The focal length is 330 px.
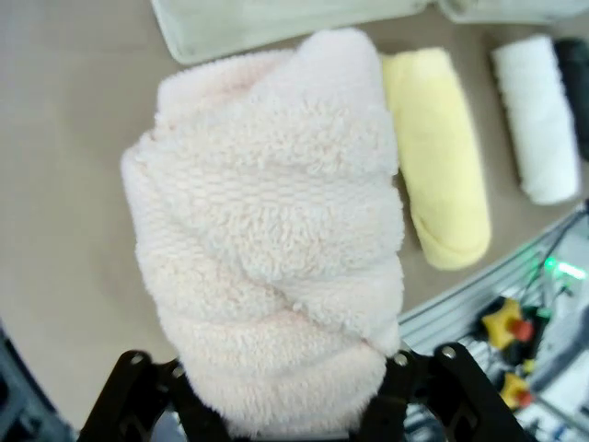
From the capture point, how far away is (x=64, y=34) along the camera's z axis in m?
0.24

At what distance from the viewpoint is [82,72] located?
0.26 meters

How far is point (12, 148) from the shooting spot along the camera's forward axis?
24.5 centimetres

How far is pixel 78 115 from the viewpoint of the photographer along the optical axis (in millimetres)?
265

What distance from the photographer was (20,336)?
25.5 centimetres

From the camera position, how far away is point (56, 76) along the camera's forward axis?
250 millimetres

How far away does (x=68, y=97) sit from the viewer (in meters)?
0.26

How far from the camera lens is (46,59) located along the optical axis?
242 mm
